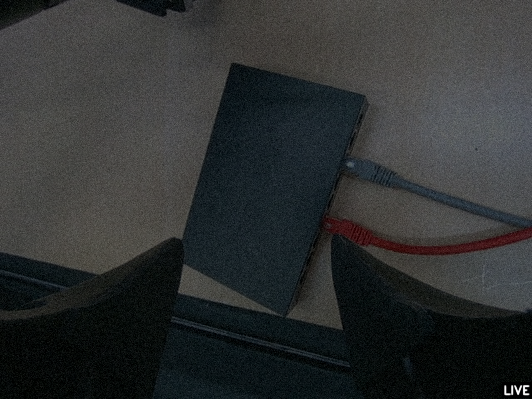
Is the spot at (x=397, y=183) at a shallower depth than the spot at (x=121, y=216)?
yes

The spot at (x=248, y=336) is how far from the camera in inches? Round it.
11

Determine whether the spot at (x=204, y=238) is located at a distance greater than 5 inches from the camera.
yes

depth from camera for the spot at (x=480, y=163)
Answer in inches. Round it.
8

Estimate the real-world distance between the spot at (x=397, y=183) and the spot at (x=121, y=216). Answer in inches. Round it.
10

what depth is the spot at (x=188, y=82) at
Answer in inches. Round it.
11

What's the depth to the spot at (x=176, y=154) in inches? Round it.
11

